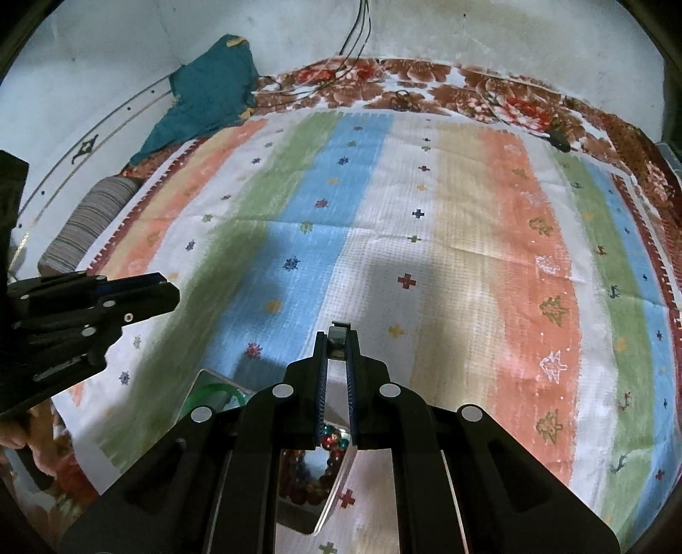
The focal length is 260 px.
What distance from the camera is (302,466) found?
7.54 inches

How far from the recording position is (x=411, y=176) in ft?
1.264

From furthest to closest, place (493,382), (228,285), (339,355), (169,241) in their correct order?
(169,241)
(228,285)
(493,382)
(339,355)

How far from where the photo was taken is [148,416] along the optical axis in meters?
0.221

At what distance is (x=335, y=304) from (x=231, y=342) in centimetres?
12.8

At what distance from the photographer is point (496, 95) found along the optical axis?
504 millimetres

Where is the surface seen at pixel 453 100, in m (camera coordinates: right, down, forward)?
(0.300, -0.472, 0.531)

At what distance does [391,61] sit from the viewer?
2.057 ft

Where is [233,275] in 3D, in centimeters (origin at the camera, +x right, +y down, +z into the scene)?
(-14.1, -0.4, 32.7)

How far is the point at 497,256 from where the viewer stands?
28.1 centimetres

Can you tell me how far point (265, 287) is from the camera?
0.311 m

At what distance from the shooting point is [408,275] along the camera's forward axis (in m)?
0.287

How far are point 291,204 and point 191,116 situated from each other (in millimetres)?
643

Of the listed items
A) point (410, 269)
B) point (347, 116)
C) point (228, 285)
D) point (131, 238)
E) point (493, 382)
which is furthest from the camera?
point (347, 116)

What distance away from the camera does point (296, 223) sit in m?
0.361

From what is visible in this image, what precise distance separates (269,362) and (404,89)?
0.749m

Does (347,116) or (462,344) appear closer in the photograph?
(462,344)

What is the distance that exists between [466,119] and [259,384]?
0.672 m

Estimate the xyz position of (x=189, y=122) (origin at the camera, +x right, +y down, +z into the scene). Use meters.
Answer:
(-0.494, -0.510, 0.639)

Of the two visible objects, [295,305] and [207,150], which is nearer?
[295,305]

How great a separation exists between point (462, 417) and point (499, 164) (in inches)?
19.06

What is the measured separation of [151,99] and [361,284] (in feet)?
3.976
